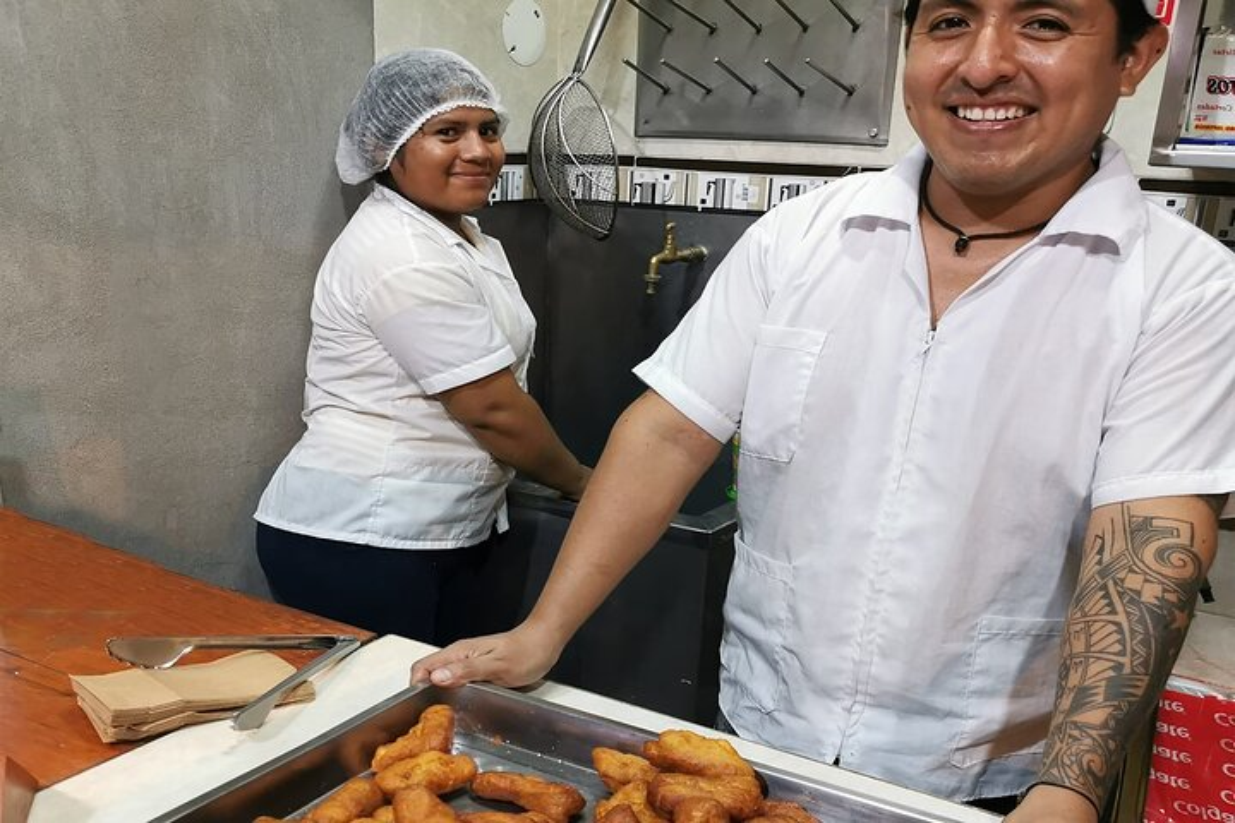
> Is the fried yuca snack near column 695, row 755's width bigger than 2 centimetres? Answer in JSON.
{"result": true}
